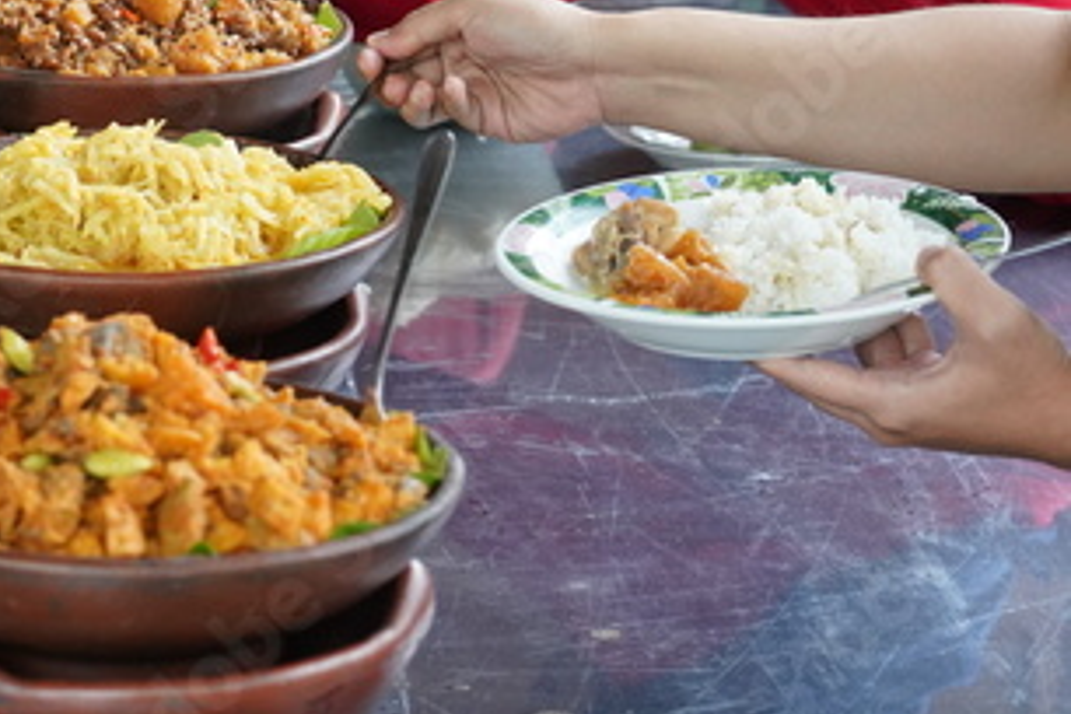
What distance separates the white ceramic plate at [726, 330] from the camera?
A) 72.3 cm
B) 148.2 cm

B

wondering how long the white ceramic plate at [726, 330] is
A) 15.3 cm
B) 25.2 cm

B

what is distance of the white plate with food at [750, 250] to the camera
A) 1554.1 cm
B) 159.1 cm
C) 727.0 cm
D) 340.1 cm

B

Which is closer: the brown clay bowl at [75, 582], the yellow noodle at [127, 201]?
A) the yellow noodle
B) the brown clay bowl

B

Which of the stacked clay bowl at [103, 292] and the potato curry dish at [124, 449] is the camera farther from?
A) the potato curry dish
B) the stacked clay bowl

B

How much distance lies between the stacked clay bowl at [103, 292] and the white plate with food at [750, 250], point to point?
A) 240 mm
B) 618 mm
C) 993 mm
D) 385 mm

D

